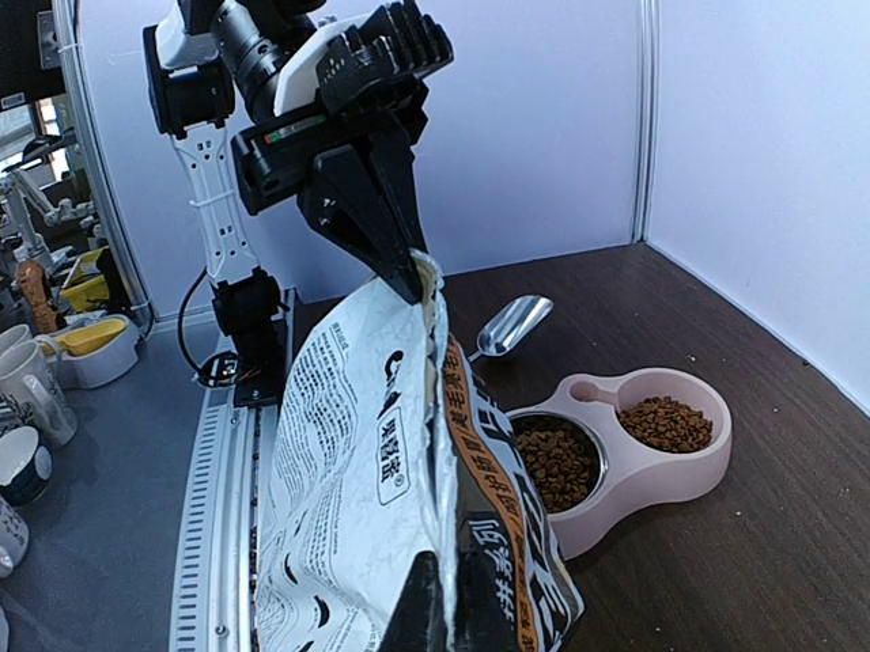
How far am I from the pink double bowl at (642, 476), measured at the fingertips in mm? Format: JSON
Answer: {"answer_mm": 341}
